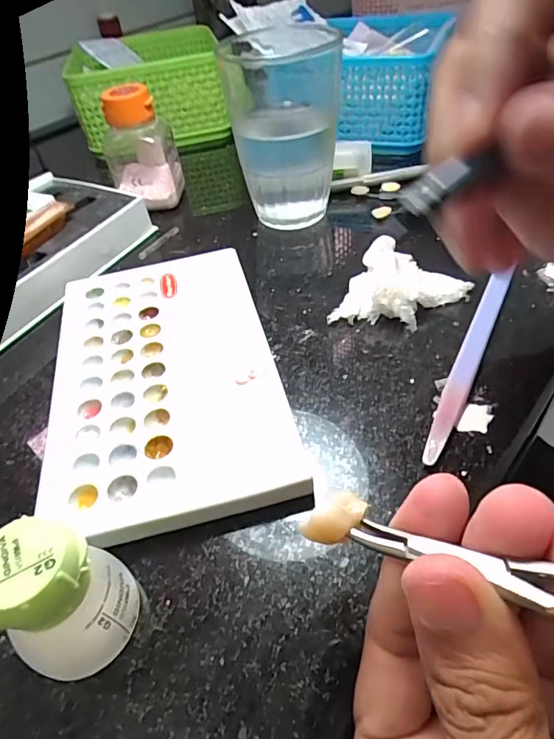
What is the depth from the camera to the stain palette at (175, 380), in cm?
20.6
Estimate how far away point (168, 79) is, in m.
0.41
